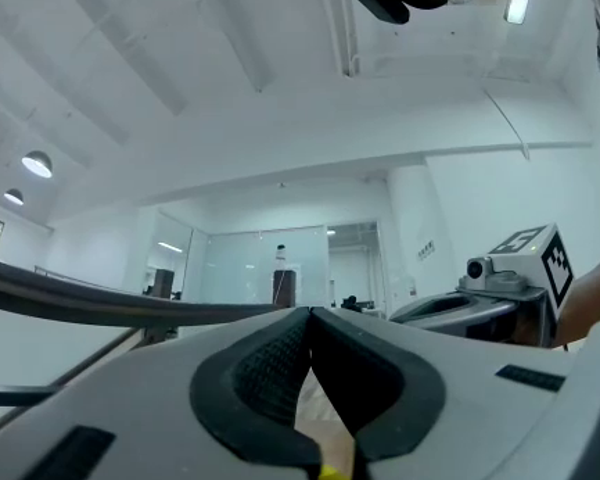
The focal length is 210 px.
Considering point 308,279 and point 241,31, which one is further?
point 308,279

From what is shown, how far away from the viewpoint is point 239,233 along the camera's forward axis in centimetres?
420.5

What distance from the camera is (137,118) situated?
282.3 cm

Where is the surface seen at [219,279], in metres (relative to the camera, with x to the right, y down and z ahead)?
(-1.589, 0.806, 4.066)

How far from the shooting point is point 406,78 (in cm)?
202.6

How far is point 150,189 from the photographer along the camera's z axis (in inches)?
102.48

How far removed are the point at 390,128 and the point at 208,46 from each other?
2.573 metres

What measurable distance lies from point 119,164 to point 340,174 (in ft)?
13.006

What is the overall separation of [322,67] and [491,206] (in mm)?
2686

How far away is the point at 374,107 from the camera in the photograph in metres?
2.003

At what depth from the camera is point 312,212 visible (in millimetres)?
3883

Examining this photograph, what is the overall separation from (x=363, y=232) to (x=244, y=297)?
2576 millimetres

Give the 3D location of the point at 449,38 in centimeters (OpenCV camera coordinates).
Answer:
(190.0, -248.4, 153.1)

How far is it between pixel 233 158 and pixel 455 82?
3.033 metres

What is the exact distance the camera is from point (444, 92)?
183.7 centimetres

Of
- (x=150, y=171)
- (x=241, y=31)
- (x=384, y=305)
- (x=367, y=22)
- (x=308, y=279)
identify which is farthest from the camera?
(x=308, y=279)

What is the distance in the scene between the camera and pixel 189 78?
238.1cm

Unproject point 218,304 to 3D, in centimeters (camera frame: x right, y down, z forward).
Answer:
(-32.1, 25.9, 80.2)

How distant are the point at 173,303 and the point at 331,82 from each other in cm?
294.6

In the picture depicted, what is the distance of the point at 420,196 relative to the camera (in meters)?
2.131

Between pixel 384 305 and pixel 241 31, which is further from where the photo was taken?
pixel 384 305

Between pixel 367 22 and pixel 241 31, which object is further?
pixel 241 31

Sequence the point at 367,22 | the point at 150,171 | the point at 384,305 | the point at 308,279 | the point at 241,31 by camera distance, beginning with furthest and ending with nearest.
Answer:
the point at 308,279 > the point at 384,305 > the point at 150,171 > the point at 241,31 > the point at 367,22
